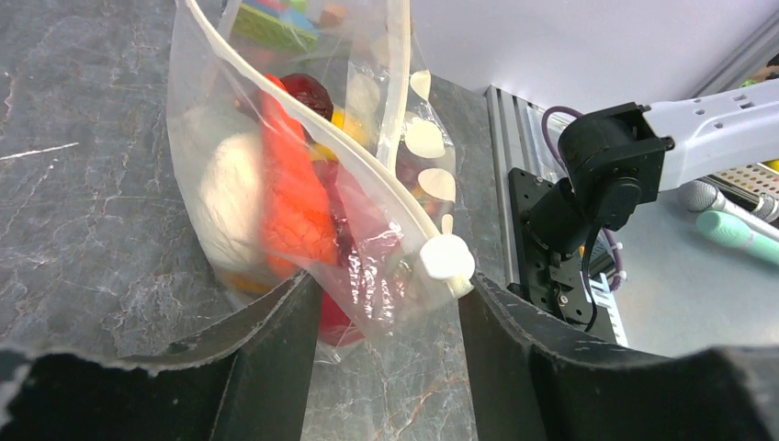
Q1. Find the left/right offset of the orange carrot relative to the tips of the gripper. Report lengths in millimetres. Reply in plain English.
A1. For the orange carrot: 36 mm left.

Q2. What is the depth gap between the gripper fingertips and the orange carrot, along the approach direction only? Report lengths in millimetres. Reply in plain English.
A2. 14 mm in the pointing direction.

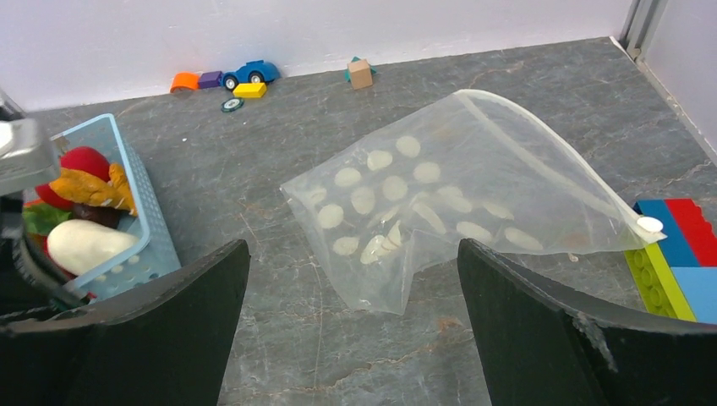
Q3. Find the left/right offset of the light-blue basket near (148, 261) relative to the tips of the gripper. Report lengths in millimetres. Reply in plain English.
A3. For the light-blue basket: 185 mm left.

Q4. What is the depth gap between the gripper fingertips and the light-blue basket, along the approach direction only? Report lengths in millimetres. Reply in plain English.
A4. 84 mm in the pointing direction.

